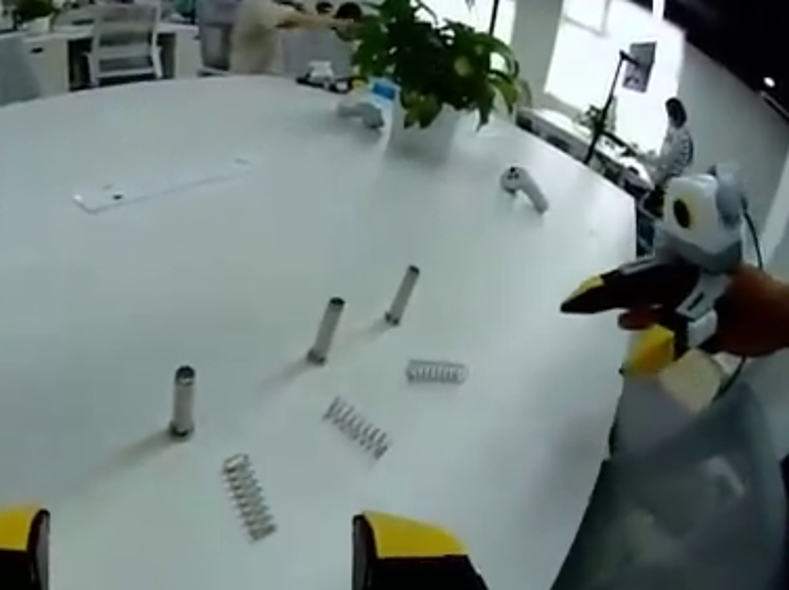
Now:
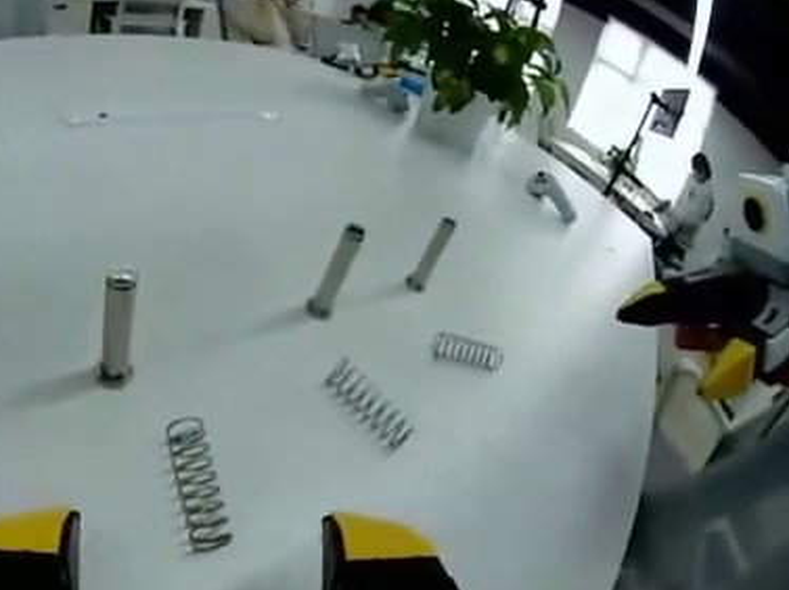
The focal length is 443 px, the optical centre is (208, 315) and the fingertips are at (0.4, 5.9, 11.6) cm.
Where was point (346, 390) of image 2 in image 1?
[340, 419]
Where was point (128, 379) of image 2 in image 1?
[191, 433]
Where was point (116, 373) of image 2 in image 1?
[183, 430]
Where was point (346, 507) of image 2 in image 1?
[370, 508]
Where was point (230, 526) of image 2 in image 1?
[274, 522]
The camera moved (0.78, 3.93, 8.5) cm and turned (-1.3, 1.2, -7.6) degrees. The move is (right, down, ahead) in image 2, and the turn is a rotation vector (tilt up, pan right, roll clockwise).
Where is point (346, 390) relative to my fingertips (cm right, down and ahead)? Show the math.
In image 1: (340, 419)
Lens distortion: too large to triangulate
Depth ≈ 21.6 cm
Right of the camera ≈ 7.0 cm
Down from the camera ≈ 3.8 cm
From the fingertips = (right, down, depth) − fingertips = (7.0, 3.8, 21.6) − (0.4, 5.9, 11.6) = (6.6, -2.1, 10.0) cm
Between the fingers? no
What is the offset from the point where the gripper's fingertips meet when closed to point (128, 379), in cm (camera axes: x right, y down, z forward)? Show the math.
In image 1: (191, 433)
Lens distortion: too large to triangulate
Depth ≈ 19.6 cm
Right of the camera = (x − centre x) × depth ÷ focal length = (128 − 208) × 19.6 ÷ 443 = -3.5 cm
Down from the camera = (y − centre y) × depth ÷ focal length = (379 − 315) × 19.6 ÷ 443 = 2.8 cm
From the fingertips = (right, down, depth) − fingertips = (-3.5, 2.8, 19.6) − (0.4, 5.9, 11.6) = (-3.9, -3.1, 8.0) cm
Between the fingers? no
